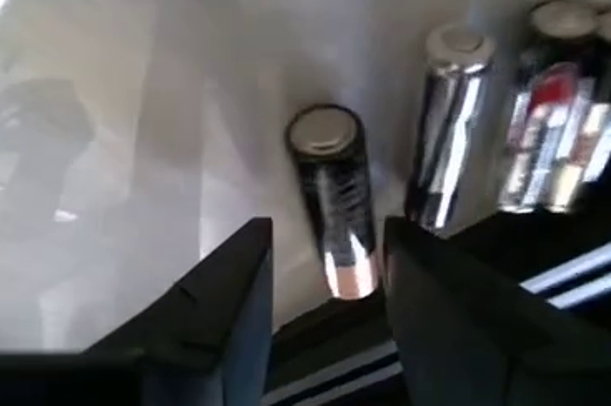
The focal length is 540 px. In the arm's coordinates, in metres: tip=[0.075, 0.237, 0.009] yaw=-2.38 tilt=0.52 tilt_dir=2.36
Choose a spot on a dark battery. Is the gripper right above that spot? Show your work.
Dark battery: at (330, 188)
Spot straight below the gripper: (333, 224)
Offset right in the picture ≈ -0.001 m
Offset up in the picture ≈ 0.011 m
Picture right, in the arm's axes = (cos(yaw), sin(yaw)) = (cos(-2.38), sin(-2.38)) = (-0.724, -0.690)
Picture up, in the arm's axes = (-sin(yaw), cos(yaw)) = (0.690, -0.724)
Move = offset right · picture right + offset up · picture up = -0.001 · (-0.724, -0.690) + 0.011 · (0.690, -0.724) = (0.008, -0.007) m
New position = tip + move = (0.075, 0.237) + (0.008, -0.007) = (0.083, 0.230) m
Distance to move = √(0.008² + (-0.007)²) = 0.011 m
Lined up (within 0.02 m)? 0.011 < 0.02, so yes
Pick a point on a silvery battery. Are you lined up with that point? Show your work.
Silvery battery: at (450, 123)
Spot straight below the gripper: (333, 224)
Offset right in the picture ≈ 0.019 m
Offset up in the picture ≈ 0.026 m
Picture right, in the arm's axes = (cos(yaw), sin(yaw)) = (cos(-2.38), sin(-2.38)) = (-0.724, -0.690)
Picture up, in the arm's axes = (-sin(yaw), cos(yaw)) = (0.690, -0.724)
Move = offset right · picture right + offset up · picture up = 0.019 · (-0.724, -0.690) + 0.026 · (0.690, -0.724) = (0.004, -0.032) m
New position = tip + move = (0.075, 0.237) + (0.004, -0.032) = (0.079, 0.205) m
Distance to move = √(0.004² + (-0.032)²) = 0.032 m
Lined up (within 0.02 m)? 0.032 ≥ 0.02, so no
